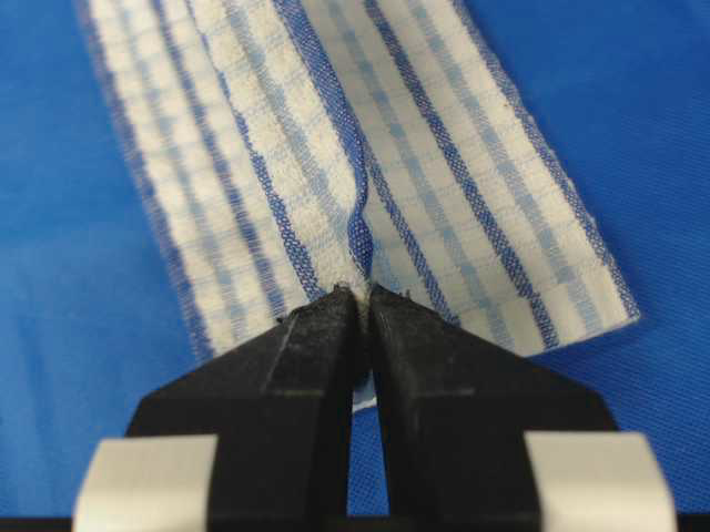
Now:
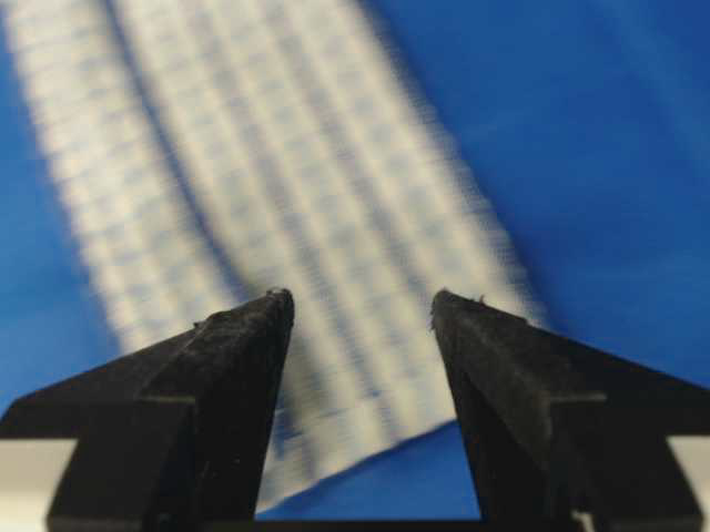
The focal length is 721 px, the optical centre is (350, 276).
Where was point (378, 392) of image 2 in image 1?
hidden
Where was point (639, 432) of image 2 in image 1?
on the gripper
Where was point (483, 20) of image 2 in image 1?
out of view
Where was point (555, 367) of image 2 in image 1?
on the gripper
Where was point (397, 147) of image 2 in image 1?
[487, 124]
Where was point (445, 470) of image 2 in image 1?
hidden
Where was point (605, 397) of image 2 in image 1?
on the gripper
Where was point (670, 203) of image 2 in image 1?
out of view
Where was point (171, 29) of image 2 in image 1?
out of view
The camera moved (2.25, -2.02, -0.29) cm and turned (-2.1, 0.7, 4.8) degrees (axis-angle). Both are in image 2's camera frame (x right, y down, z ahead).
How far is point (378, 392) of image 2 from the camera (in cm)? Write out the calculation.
Match in image 1: hidden, so can't triangulate
Depth by eye ≈ 22.7 cm
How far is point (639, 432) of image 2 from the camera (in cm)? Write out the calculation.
Match in image 1: it moves with the camera, so can't triangulate
Depth by eye ≈ 7.8 cm
